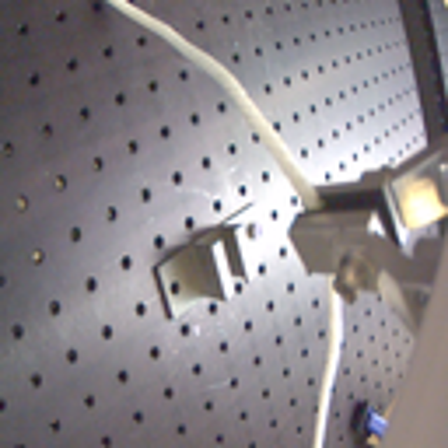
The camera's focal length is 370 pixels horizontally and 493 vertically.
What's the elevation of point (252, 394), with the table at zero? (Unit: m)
Roughly 0.000 m
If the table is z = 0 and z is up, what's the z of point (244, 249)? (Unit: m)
Roughly 0.025 m
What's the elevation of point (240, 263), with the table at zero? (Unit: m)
Roughly 0.021 m
